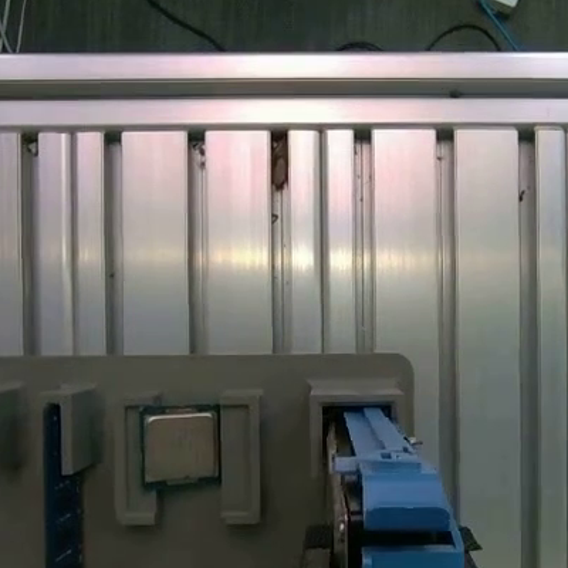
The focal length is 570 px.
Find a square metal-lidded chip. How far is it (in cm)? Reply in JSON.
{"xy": [178, 436], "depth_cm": 25.3}
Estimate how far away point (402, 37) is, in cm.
111.4
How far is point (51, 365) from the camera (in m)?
0.262
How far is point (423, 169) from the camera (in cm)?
27.3
